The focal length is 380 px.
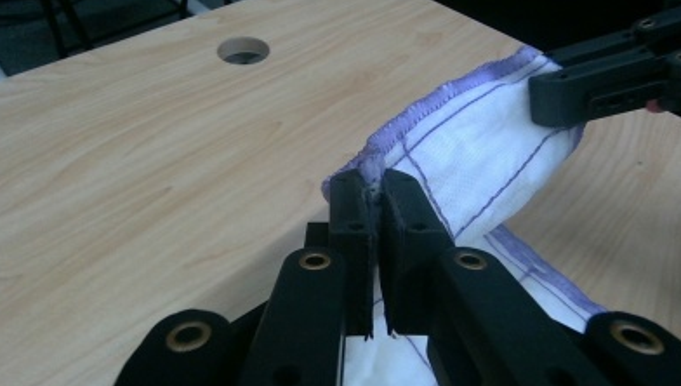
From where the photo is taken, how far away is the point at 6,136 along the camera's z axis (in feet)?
0.875

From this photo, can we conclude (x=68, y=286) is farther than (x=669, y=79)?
Yes

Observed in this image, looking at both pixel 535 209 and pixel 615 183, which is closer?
pixel 535 209

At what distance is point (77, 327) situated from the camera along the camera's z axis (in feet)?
0.626

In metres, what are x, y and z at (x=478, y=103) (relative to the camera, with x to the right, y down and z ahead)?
(0.051, -0.033, 0.139)

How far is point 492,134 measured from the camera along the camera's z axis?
0.478ft

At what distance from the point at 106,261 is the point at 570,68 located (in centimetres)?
25.2

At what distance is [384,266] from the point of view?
0.290ft

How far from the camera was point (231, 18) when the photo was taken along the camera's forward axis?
0.397m

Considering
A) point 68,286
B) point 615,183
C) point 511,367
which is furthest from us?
point 615,183

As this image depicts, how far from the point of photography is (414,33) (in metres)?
0.408

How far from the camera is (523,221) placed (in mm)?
260

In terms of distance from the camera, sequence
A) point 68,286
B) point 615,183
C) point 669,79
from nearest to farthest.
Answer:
point 669,79
point 68,286
point 615,183

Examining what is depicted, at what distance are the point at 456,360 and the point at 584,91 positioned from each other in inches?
5.01

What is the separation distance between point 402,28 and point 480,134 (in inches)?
12.54

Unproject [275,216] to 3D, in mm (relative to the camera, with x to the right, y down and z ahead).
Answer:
(-42, 15, 245)

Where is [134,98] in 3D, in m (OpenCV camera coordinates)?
(-0.169, -0.078, 0.304)

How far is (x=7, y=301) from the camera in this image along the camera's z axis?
0.196 metres

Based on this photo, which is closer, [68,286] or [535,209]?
[68,286]

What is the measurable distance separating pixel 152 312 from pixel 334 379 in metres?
0.186

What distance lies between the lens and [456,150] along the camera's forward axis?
0.420 feet

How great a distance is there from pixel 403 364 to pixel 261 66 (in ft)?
0.908
